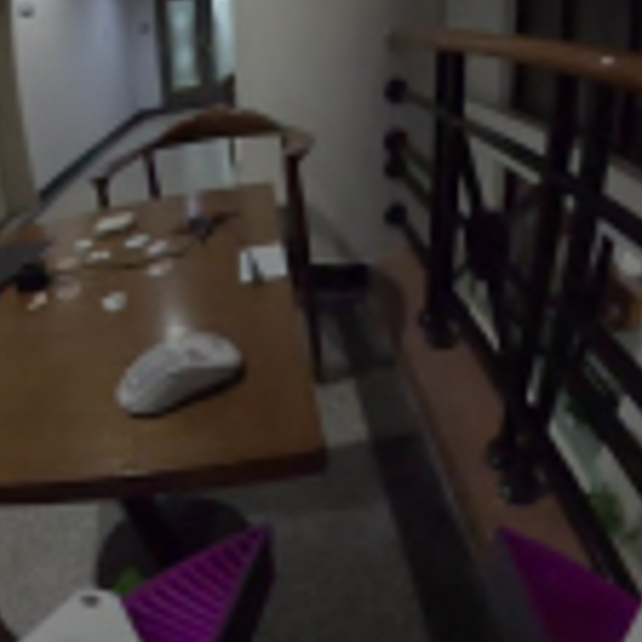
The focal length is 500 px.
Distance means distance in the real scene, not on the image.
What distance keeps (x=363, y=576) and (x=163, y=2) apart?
698.0cm

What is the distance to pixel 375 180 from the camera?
5.621 feet

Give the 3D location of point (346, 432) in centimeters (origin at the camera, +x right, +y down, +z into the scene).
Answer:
(5.7, 25.5, 113.1)

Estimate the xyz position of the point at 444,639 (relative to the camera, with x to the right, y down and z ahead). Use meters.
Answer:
(0.192, 0.527, 0.693)

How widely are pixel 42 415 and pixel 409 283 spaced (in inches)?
50.11

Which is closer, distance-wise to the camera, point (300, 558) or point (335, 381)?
point (300, 558)

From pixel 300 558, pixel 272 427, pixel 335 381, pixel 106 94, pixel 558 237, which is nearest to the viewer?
pixel 272 427

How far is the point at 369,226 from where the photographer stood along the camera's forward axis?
1.797 metres

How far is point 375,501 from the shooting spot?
0.959m

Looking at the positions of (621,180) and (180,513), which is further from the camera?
(621,180)

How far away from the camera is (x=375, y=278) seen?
1.629 meters

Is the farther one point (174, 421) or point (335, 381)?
point (335, 381)

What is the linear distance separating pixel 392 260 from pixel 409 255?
0.260 feet

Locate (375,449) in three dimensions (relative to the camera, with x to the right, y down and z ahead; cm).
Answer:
(11.7, 28.4, 108.0)

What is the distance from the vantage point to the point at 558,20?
4213 mm

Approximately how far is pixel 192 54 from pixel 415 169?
5743mm

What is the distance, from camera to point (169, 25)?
18.515ft

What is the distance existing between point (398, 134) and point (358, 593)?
4.690 ft

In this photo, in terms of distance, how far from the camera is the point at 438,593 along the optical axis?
770 millimetres

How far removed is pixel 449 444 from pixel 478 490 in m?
0.130

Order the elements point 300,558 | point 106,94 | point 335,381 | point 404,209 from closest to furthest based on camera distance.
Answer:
point 300,558, point 335,381, point 404,209, point 106,94

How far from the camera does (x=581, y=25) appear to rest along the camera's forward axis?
12.969ft

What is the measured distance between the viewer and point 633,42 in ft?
10.653
